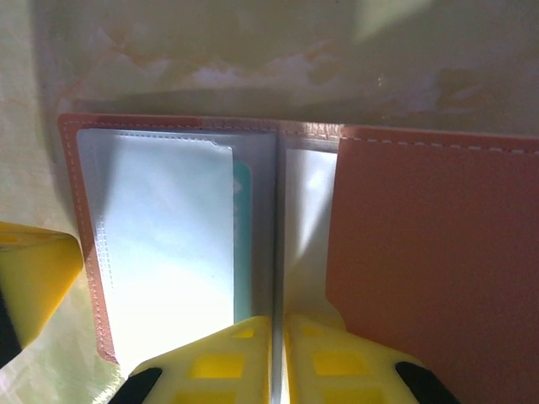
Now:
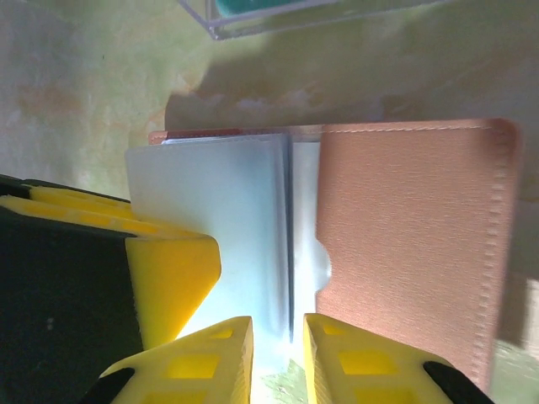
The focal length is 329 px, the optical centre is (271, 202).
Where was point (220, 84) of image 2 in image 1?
[165, 44]
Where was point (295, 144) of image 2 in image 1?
[292, 151]
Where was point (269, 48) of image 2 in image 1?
out of view
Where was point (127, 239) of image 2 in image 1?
moved
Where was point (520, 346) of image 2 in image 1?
out of view
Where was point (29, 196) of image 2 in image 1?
moved
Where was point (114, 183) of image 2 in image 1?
[21, 184]
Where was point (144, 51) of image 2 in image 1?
out of view
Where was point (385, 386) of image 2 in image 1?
on the gripper
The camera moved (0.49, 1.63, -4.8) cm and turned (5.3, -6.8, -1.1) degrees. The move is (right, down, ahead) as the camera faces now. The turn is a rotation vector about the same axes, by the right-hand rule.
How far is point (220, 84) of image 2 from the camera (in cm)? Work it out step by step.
Same point in image 1: (165, 44)
Lens distortion: small
Corrected for the turn = (165, 44) rotated by (-5.3, 6.8, 1.1) degrees = (212, 82)
Shift in x = 212 - 220 = -8 px, too small to triangulate
Estimated depth ≈ 15.0 cm
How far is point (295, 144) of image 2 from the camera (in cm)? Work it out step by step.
Same point in image 1: (292, 151)
Lens distortion: small
Corrected for the turn = (292, 151) rotated by (-5.3, 6.8, 1.1) degrees = (332, 182)
Shift in y = 182 - 144 = 38 px
Pixels from centre = 182 - 202 = -20 px
Depth = (focal length × move down - pixels from centre × move ahead) / shift = (329 × 1.63 - (-20) × (-4.8)) / 38 = (536.27 - 96) / 38 = 440.27 / 38 = 11.6 cm
